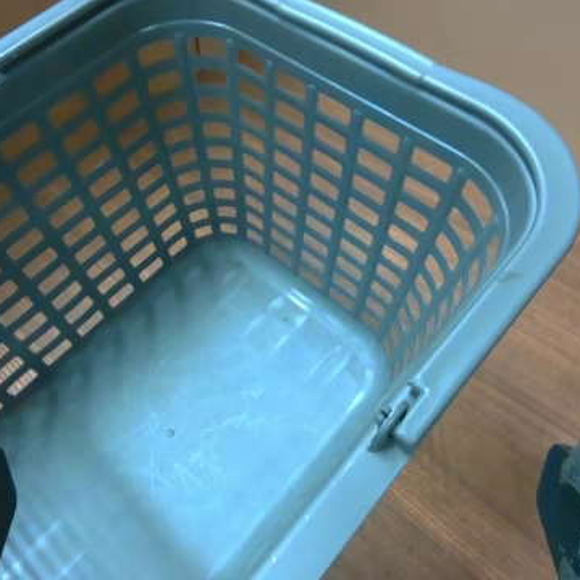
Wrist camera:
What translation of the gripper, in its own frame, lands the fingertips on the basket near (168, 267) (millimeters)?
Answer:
105 left / 128 down / 388 forward
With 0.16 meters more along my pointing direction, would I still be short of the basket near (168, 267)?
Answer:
Yes.
